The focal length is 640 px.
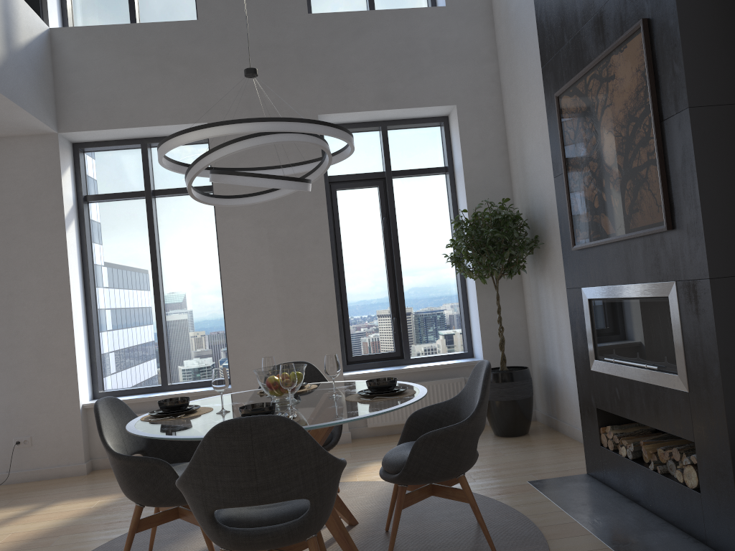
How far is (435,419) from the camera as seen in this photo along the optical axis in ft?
11.4

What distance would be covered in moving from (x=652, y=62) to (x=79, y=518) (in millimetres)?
4361

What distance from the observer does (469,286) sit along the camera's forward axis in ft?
20.1

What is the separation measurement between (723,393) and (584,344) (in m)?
1.32

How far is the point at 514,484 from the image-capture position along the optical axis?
13.3ft

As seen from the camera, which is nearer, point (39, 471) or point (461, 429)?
point (461, 429)

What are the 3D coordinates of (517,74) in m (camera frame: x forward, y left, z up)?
(5.57, -1.31, 1.76)

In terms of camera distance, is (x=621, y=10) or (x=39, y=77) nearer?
(x=621, y=10)

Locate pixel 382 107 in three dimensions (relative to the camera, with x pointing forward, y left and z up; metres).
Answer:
(5.90, -0.14, 1.56)

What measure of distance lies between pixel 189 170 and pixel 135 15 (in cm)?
383

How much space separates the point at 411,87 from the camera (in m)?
5.94

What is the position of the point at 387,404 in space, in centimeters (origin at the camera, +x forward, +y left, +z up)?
(292, -9, -59)

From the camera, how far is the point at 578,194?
381cm

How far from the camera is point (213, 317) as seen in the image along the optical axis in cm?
613

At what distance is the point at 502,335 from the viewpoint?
546cm

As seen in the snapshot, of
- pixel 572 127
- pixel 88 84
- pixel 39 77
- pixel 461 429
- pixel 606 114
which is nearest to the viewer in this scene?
pixel 461 429

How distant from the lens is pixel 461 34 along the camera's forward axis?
6.01 m

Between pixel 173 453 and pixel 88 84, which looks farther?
pixel 88 84

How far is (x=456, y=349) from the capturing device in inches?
249

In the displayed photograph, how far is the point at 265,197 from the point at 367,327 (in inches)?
112

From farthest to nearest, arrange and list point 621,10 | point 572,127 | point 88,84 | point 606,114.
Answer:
point 88,84
point 572,127
point 606,114
point 621,10

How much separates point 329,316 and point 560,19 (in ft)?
10.2

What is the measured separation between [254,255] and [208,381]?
50.6 inches
